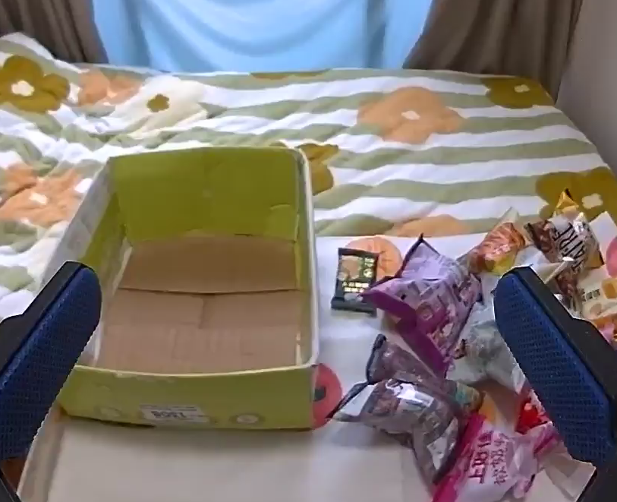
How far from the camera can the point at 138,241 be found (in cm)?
58.8

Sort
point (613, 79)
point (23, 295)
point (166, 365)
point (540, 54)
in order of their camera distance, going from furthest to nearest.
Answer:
point (540, 54) → point (613, 79) → point (23, 295) → point (166, 365)

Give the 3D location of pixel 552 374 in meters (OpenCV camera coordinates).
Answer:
(0.052, 0.030, 0.091)

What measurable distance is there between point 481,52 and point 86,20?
1414mm

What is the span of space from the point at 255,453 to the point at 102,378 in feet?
0.51

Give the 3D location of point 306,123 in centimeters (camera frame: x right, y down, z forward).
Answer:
(-0.4, -32.9, 117.9)

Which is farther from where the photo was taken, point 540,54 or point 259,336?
point 540,54

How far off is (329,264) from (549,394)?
19.23 inches

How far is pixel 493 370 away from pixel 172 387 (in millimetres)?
279

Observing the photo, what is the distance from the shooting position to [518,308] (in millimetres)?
108

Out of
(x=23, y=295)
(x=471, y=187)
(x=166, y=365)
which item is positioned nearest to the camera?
(x=166, y=365)

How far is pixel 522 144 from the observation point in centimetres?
108.1

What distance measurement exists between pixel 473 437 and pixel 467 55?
141.1cm

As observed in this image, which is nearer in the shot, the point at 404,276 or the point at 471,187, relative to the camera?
the point at 404,276

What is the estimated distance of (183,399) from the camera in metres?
0.35

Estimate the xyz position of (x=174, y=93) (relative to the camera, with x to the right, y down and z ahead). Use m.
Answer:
(-0.379, -0.429, 1.216)

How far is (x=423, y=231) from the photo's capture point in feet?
2.92

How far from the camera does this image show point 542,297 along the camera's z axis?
0.10 meters

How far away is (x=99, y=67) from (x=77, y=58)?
0.550 ft

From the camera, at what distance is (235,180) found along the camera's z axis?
1.866ft

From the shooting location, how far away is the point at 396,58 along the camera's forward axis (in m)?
1.62

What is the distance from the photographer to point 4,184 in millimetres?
901

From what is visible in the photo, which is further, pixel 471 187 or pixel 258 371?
pixel 471 187
